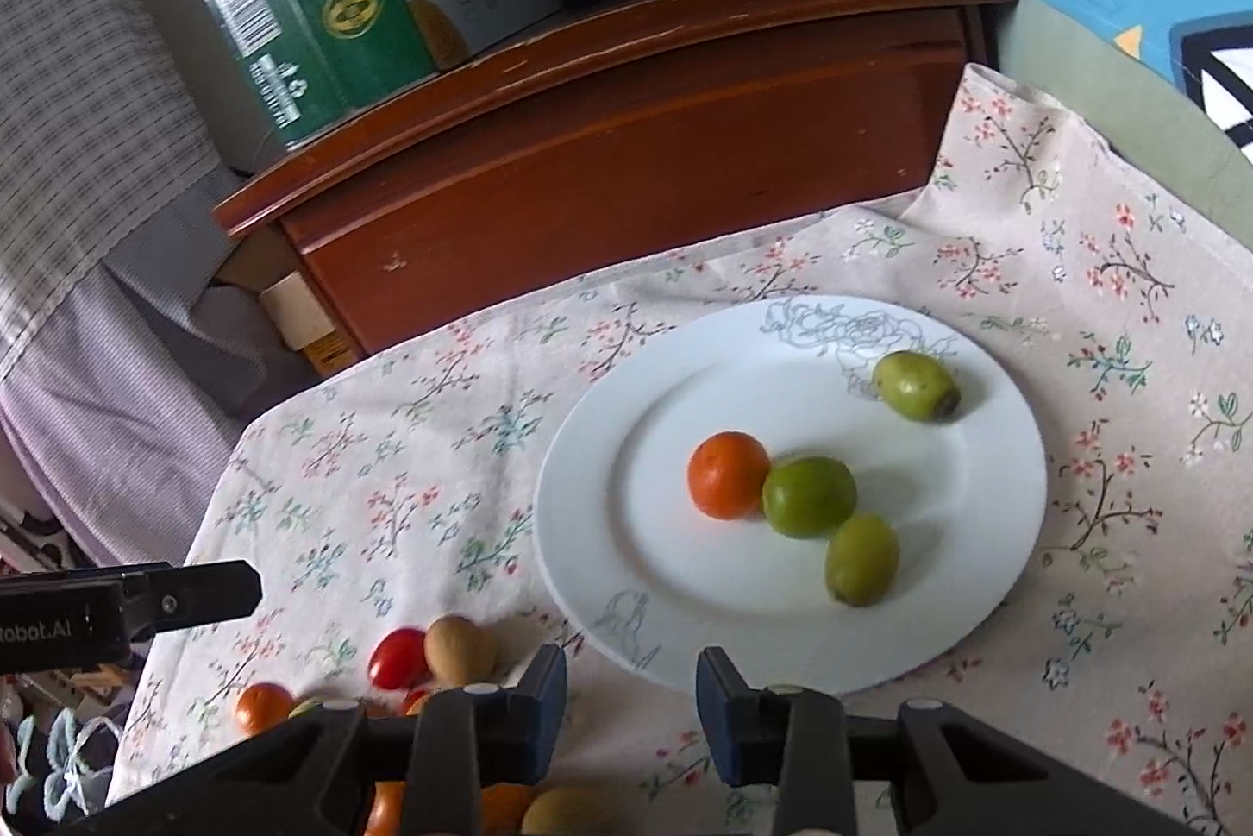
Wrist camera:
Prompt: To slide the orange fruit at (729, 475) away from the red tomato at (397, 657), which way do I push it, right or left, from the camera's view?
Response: Right

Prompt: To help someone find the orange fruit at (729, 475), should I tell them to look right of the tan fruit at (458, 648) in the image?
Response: Yes

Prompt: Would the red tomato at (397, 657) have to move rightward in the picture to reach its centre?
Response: Yes

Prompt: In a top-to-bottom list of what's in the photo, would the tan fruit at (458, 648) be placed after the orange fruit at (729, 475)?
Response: Yes

